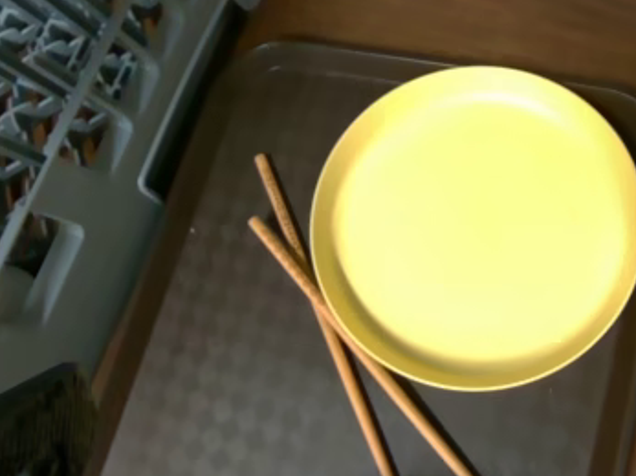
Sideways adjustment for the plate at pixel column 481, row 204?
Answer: Right by 5.8 cm.
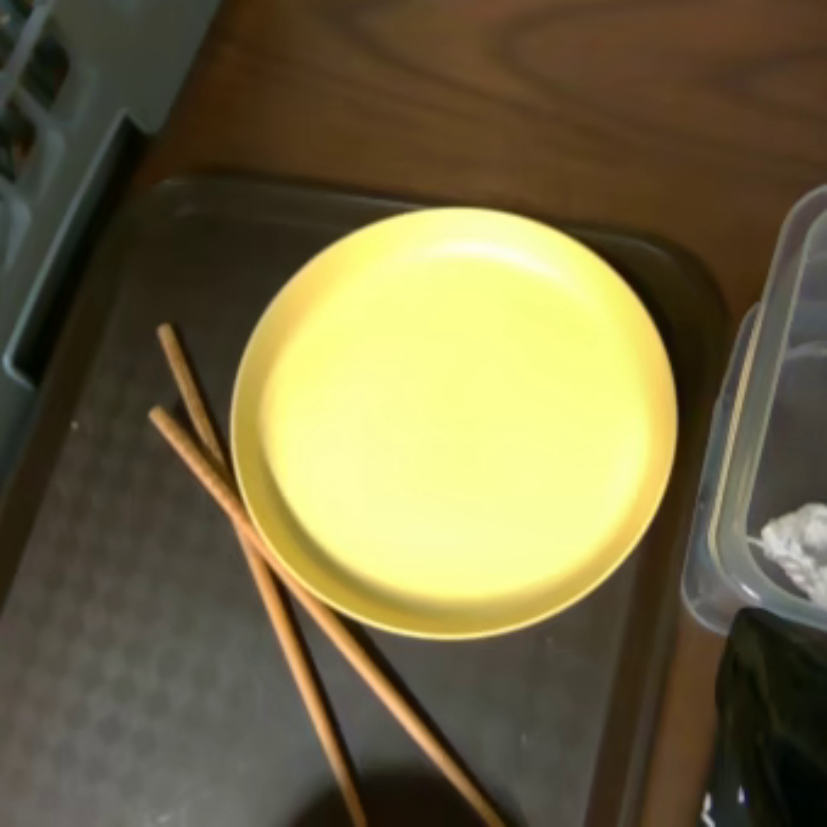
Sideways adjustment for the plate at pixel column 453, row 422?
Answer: Right by 5.7 cm.
